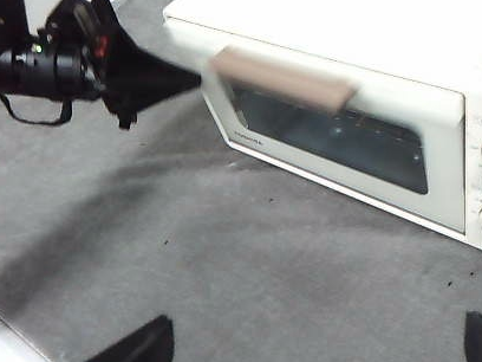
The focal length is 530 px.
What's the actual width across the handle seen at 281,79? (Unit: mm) 26 millimeters
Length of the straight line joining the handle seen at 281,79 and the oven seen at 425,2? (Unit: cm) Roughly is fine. 12 centimeters
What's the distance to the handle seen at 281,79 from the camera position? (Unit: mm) 416 millimeters
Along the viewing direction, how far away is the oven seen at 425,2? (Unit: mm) 407 millimeters
